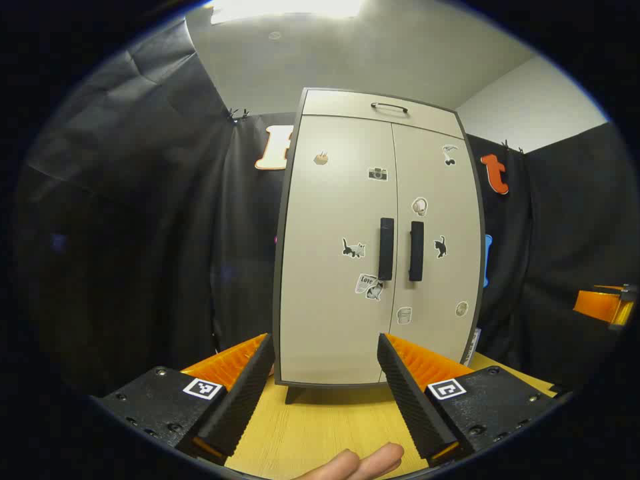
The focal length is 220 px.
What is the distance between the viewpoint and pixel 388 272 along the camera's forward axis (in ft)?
1.35

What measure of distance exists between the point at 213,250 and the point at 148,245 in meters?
0.39

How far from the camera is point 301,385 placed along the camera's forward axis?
0.43 metres

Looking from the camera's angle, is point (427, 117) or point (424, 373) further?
point (427, 117)

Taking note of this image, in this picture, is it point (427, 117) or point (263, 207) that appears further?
point (263, 207)

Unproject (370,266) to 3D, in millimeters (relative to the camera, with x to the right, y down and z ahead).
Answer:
(109, 65, 448)

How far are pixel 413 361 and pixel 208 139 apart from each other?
99.4 cm

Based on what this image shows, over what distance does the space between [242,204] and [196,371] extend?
0.91 m

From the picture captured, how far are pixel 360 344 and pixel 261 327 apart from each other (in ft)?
1.92

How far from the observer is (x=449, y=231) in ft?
1.50

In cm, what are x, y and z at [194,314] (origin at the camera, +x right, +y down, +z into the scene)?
(-50.2, 33.2, 69.5)

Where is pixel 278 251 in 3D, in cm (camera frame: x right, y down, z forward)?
(-8.9, 2.6, 44.6)

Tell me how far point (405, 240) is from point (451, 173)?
0.26 m

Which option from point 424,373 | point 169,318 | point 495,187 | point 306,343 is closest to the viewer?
point 424,373

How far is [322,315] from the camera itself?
43.9 centimetres

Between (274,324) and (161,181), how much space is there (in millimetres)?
571

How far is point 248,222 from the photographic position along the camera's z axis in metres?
0.90

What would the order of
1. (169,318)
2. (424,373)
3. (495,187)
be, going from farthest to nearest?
(495,187) > (169,318) > (424,373)

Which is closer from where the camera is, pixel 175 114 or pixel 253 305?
pixel 175 114

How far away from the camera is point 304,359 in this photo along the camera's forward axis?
0.43m

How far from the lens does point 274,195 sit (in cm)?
92.5

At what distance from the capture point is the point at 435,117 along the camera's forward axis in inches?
19.59

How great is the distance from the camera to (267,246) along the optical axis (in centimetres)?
90.3
